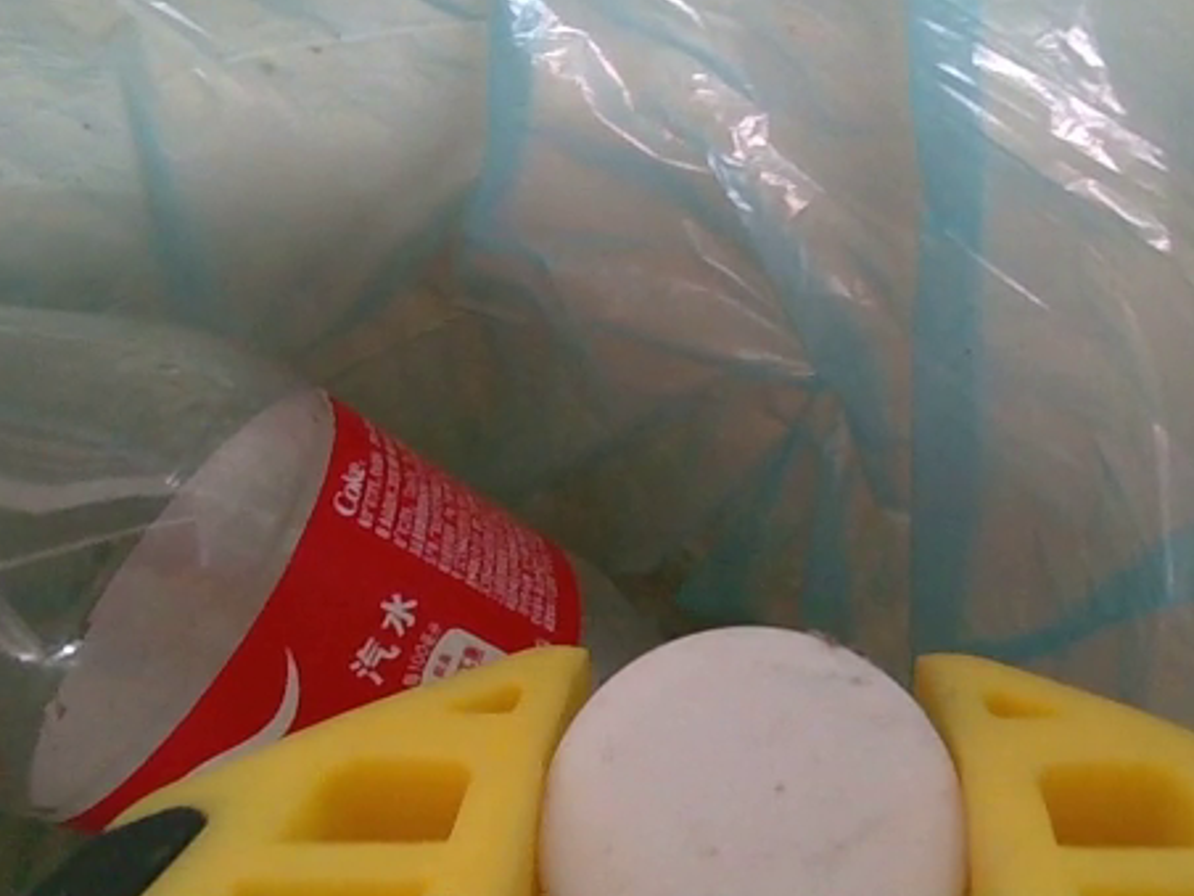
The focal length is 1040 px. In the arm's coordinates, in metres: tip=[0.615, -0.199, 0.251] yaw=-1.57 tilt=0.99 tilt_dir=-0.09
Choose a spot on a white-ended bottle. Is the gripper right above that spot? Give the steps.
White-ended bottle: at (751, 847)
Going straight down, the gripper lands at: (752, 705)
Gap right in the picture ≈ -0.004 m
Gap up in the picture ≈ -0.013 m
Picture right, in the arm's axes = (cos(yaw), sin(yaw)) = (cos(-1.57), sin(-1.57)) = (0.001, -1.000)
Picture up, in the arm's axes = (-sin(yaw), cos(yaw)) = (1.000, 0.001)
Move = gap right × picture right + gap up × picture up = -0.004 × (0.001, -1.000) + (-0.013) × (1.000, 0.001) = (-0.013, 0.004) m
Target = tip + move = (0.615, -0.199) + (-0.013, 0.004) = (0.602, -0.195) m
Distance to move = √((-0.013)² + 0.004²) = 0.014 m
Lined up (within 0.02 m)? 0.014 < 0.02, so yes
